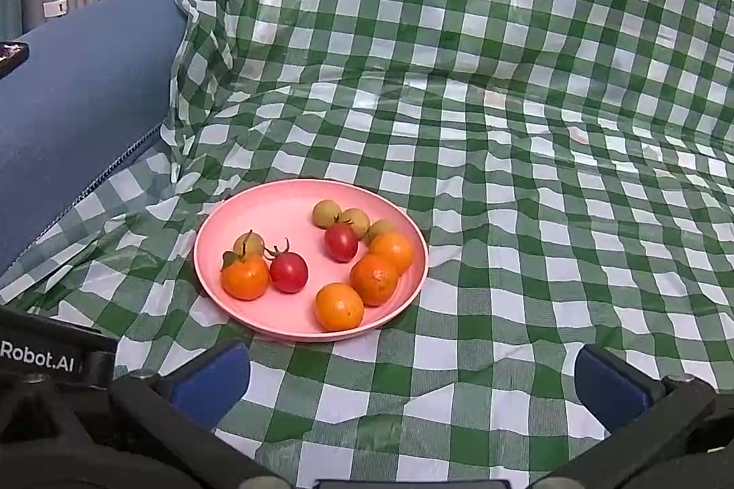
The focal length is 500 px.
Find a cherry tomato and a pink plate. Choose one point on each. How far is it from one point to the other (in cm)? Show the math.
Cherry tomato: pixel (286, 264), depth: about 38.9 cm
Pink plate: pixel (275, 210), depth: about 47.1 cm
Difference in the image plane: about 5.6 cm
Depth difference = 47.1 - 38.9 = 8.2 cm
Distance = sqrt(difference in the image plane^2 + depth difference^2) = sqrt(5.6^2 + 8.2^2) = 9.9 cm
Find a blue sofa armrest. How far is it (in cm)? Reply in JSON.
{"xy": [101, 71], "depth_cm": 41.8}
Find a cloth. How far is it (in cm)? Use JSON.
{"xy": [658, 131], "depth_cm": 74.1}
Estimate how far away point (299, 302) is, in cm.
39.3
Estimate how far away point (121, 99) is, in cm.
44.7
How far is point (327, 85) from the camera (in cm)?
67.9
